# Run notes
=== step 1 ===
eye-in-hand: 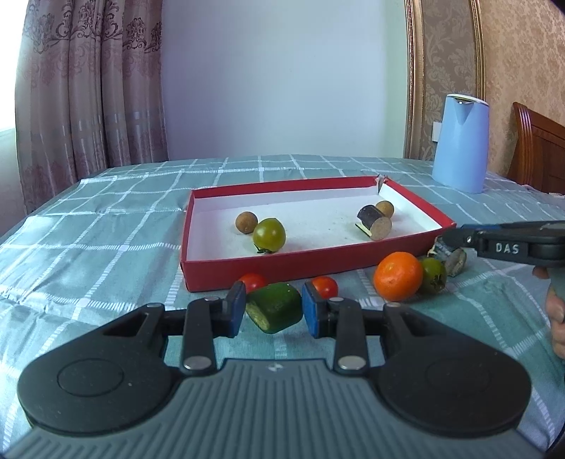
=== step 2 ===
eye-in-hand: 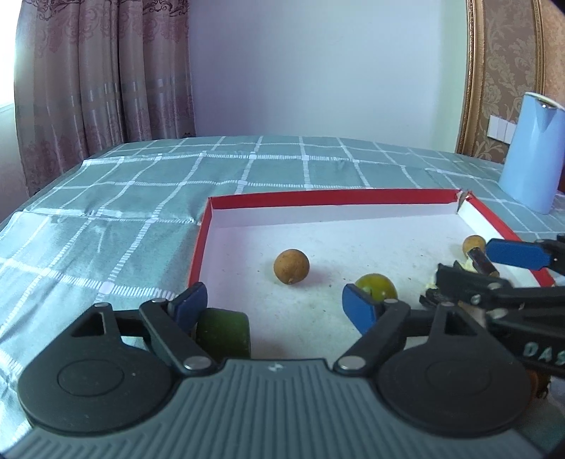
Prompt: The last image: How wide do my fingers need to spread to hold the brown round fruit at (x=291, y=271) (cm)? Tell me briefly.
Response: The width across the brown round fruit at (x=291, y=271) works out to 3 cm.

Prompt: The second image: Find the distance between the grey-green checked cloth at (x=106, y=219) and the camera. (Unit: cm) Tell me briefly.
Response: The z-distance from the camera to the grey-green checked cloth at (x=106, y=219) is 27 cm.

